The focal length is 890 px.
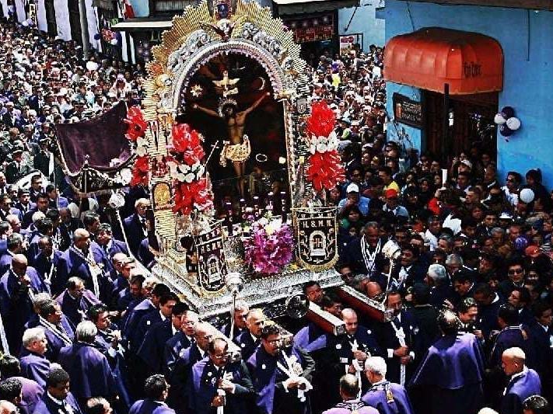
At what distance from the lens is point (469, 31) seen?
49.1 ft

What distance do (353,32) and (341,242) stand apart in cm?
1870

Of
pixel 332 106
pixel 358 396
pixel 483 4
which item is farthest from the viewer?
pixel 332 106

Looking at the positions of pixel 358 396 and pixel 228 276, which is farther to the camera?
pixel 228 276

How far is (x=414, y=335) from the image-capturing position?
29.3ft

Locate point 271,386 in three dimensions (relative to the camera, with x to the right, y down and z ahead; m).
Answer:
(-0.05, 1.65, 8.17)

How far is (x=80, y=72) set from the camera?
25654 mm

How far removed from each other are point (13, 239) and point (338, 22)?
65.5 feet

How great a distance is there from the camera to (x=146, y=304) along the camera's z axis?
9669 millimetres

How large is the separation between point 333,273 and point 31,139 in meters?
9.43

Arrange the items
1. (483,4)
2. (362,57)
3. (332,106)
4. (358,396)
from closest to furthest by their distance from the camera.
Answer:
(358,396)
(483,4)
(332,106)
(362,57)

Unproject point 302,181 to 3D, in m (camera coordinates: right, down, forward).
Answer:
(0.33, -0.33, 11.38)

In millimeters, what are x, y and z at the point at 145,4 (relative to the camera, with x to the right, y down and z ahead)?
(-4255, -6606, 28986)

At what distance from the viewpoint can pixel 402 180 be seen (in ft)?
45.9

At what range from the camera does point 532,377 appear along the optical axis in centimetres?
748

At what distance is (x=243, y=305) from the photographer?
9919 mm

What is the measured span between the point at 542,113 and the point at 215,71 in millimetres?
5488

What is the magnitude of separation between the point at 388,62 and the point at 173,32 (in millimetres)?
5734

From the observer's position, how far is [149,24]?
27.4m

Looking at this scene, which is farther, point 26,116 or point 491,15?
point 26,116

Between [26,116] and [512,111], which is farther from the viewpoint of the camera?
[26,116]

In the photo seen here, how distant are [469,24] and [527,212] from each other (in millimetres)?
4064

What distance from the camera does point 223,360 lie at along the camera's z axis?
7964 mm
